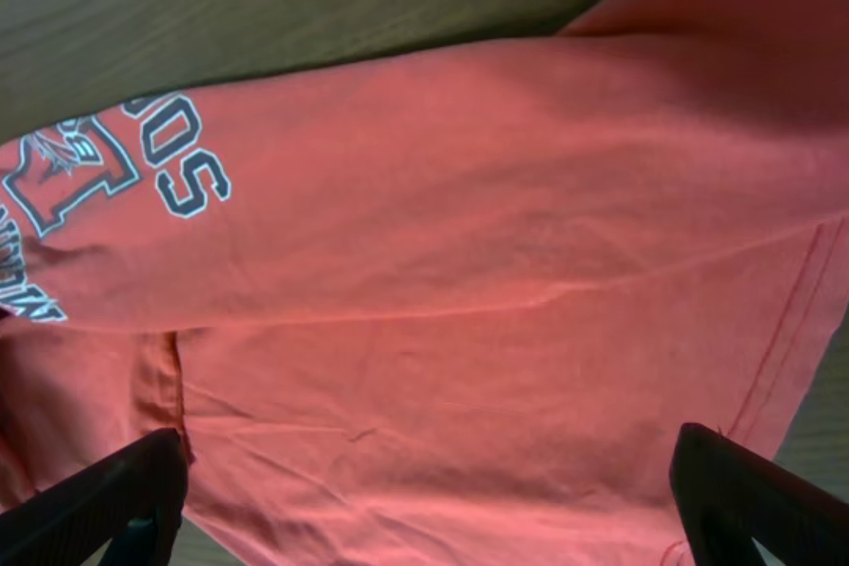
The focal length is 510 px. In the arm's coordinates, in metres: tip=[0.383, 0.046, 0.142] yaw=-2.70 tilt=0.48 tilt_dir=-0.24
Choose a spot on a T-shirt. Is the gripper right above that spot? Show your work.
T-shirt: at (417, 269)
Going straight down, the gripper lands at: (550, 315)
Gap right in the picture: about -0.067 m
Gap up in the picture: about 0.018 m
Picture right, in the arm's axes = (cos(yaw), sin(yaw)) = (cos(-2.70), sin(-2.70)) = (-0.904, -0.427)
Picture up, in the arm's axes = (-sin(yaw), cos(yaw)) = (0.427, -0.904)
Move = gap right * picture right + gap up * picture up = -0.067 * (-0.904, -0.427) + 0.018 * (0.427, -0.904) = (0.068, 0.012) m
Target = tip + move = (0.383, 0.046) + (0.068, 0.012) = (0.451, 0.058) m
Distance to move = sqrt(0.068^2 + 0.012^2) = 0.069 m
Lined up (within 0.02 m)? 0.069 >= 0.02, so no
